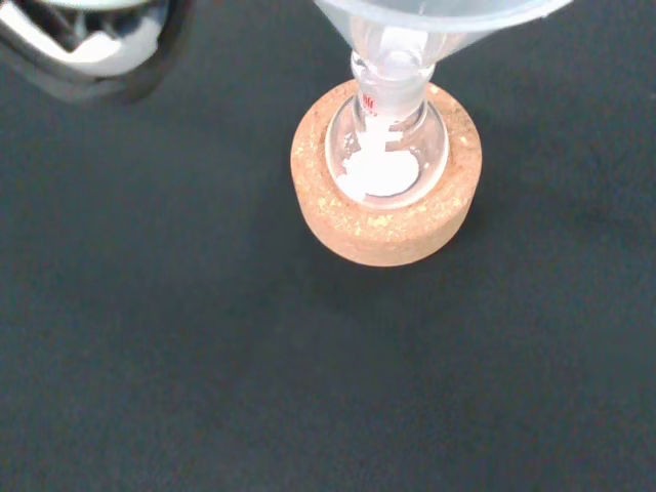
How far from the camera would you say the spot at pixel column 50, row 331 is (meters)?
0.273 meters.
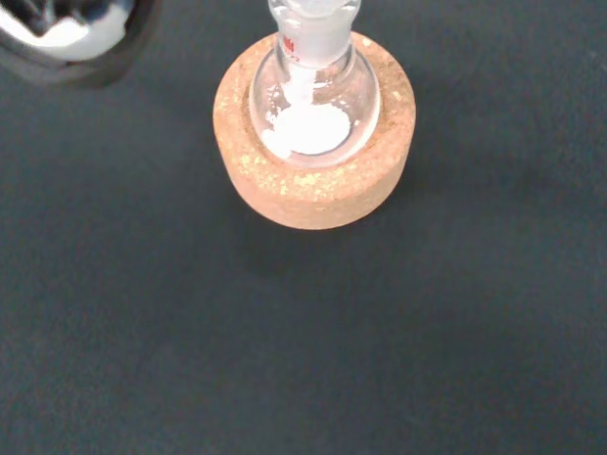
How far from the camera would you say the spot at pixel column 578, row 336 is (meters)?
0.229 meters.
